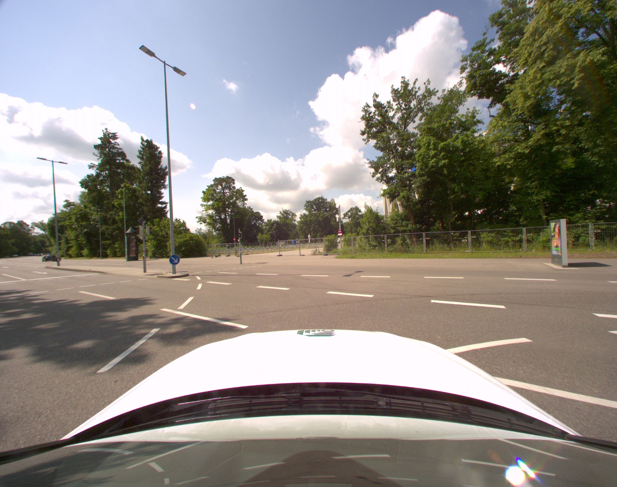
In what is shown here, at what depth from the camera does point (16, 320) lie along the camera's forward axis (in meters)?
5.51

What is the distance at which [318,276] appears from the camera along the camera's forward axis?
1143 centimetres

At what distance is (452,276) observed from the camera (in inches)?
389

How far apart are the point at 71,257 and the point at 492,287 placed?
353ft

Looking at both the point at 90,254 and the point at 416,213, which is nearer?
the point at 416,213

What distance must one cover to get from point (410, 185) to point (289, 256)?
50.6 ft

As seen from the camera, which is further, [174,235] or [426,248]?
[174,235]

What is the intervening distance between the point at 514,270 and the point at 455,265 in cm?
278

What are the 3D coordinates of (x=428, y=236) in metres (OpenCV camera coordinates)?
(11.99, -0.56, 24.01)

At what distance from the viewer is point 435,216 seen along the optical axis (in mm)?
26052

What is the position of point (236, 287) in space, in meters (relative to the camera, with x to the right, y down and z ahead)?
(-2.88, 1.71, 8.79)

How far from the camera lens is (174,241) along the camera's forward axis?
3784 cm

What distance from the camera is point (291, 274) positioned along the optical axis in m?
12.5

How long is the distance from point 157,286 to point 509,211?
27186 millimetres

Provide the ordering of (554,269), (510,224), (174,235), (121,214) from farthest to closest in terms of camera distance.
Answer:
1. (121,214)
2. (174,235)
3. (510,224)
4. (554,269)

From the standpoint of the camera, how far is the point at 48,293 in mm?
8959

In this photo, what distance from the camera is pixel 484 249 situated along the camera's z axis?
19.5m

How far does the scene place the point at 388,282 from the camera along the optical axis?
29.4 feet

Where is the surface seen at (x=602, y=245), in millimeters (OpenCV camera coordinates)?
(19987, 220, 15938)

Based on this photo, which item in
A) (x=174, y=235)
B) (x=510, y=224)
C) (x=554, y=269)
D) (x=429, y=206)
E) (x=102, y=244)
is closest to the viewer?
(x=554, y=269)

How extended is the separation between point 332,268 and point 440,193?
20.1m

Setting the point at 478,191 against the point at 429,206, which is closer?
the point at 478,191

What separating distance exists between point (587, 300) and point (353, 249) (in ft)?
63.7
